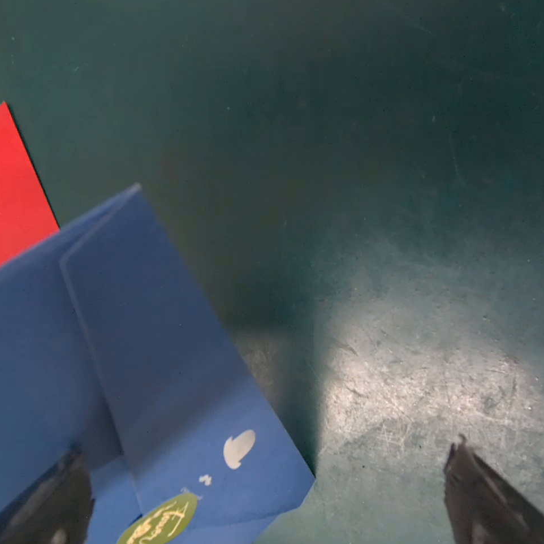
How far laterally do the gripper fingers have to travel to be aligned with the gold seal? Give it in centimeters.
left by 3.8
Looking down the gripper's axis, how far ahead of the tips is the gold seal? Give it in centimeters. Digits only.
1.8
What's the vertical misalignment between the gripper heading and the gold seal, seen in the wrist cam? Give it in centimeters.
down by 5.2
